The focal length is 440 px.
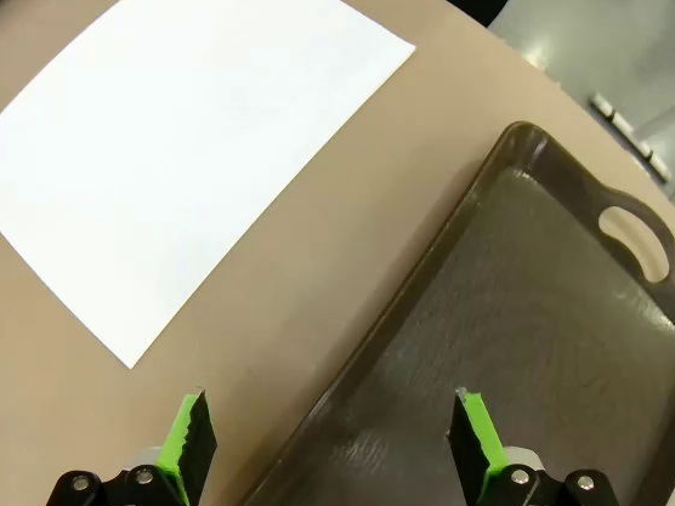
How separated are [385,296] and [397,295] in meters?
0.030

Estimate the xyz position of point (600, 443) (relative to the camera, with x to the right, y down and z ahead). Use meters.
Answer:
(0.194, 0.137, 0.258)

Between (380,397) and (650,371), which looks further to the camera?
(650,371)

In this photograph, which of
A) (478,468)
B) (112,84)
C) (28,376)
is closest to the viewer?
(478,468)

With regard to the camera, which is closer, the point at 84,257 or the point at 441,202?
the point at 84,257

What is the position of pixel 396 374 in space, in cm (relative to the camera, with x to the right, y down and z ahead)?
(3.5, 7.0, 24.7)

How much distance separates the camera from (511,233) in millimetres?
280

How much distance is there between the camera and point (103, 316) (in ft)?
0.759

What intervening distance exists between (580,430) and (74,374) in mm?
335

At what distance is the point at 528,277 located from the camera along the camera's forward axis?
0.275 m

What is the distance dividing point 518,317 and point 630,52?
225.8 cm

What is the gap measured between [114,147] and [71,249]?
72 mm

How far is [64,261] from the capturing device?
0.768 feet

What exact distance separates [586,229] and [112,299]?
12.95 inches

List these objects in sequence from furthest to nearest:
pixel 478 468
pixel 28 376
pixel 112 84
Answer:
pixel 112 84, pixel 28 376, pixel 478 468

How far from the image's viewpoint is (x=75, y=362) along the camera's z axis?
22.3 centimetres

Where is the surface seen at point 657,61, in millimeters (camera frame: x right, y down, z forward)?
(1730, -1060, 1746)

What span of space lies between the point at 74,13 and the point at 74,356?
268 millimetres

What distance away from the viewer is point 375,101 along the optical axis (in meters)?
0.291

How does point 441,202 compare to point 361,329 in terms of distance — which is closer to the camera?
point 361,329

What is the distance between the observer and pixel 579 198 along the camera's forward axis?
28.9 centimetres

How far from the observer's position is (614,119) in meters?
1.522

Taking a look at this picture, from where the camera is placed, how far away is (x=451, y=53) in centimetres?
31.3
